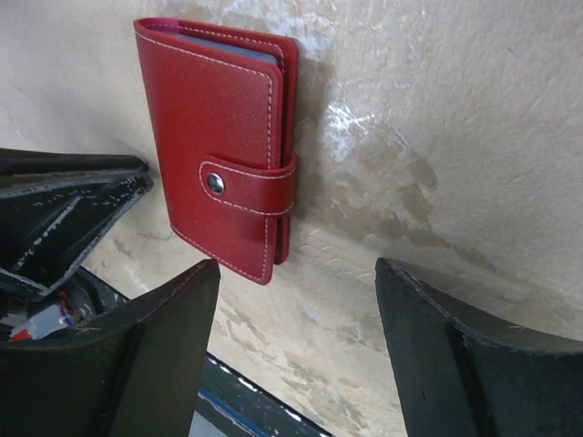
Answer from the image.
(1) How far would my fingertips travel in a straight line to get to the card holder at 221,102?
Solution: About 7.0 centimetres
